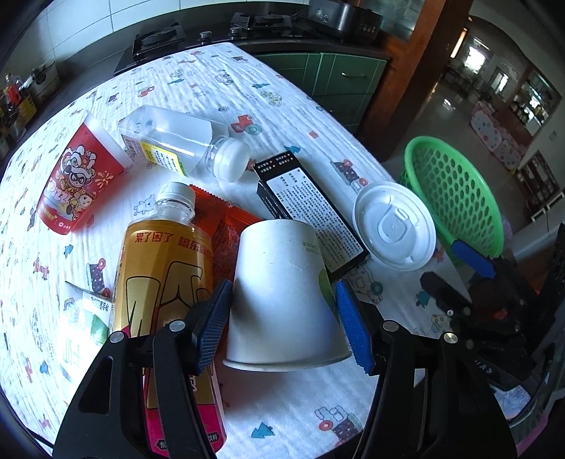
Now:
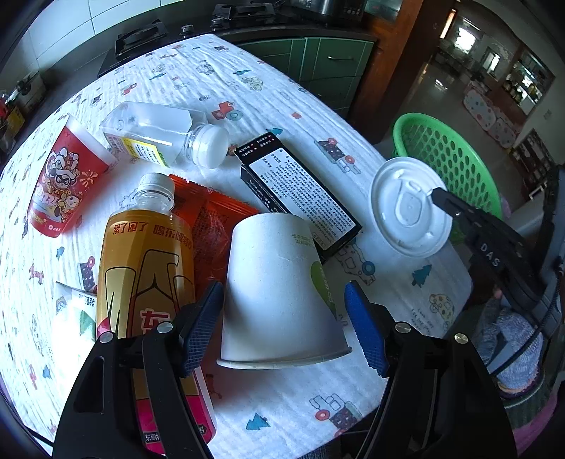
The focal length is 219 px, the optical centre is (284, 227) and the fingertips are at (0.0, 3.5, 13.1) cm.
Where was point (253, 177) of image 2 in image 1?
[269, 194]
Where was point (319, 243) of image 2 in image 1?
[327, 265]
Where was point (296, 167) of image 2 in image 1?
[312, 189]
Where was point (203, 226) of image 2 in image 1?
[221, 239]
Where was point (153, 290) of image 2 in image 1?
[177, 302]
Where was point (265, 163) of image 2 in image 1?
[282, 182]
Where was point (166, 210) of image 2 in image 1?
[186, 220]
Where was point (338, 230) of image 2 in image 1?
[346, 254]
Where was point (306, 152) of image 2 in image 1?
[322, 173]
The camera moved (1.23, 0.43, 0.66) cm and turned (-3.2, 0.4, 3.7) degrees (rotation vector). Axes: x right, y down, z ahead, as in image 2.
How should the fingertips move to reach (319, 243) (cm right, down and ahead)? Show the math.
Same point in image 1: (327, 265)
Lens distortion: too large to triangulate
Depth ~ 15.5 cm
Right of the camera = (x - centre x) * depth / focal length = (319 - 284) * 15.5 / 219 = 2.5 cm
Down from the camera = (y - centre y) * depth / focal length = (243 - 227) * 15.5 / 219 = 1.1 cm
From the fingertips = (right, down, depth) - fingertips = (2.5, 1.1, 15.5) - (0.0, 3.5, 13.1) = (2.5, -2.4, 2.4) cm
Would closing now pinch that exact spot? no
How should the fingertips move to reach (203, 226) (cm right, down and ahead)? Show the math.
Same point in image 1: (221, 239)
Lens distortion: too large to triangulate
Depth ~ 16.1 cm
Right of the camera ~ -6.2 cm
Down from the camera ~ -0.1 cm
From the fingertips = (right, down, depth) - fingertips = (-6.2, -0.1, 16.1) - (0.0, 3.5, 13.1) = (-6.2, -3.6, 3.0) cm
Would closing now pinch that exact spot? no
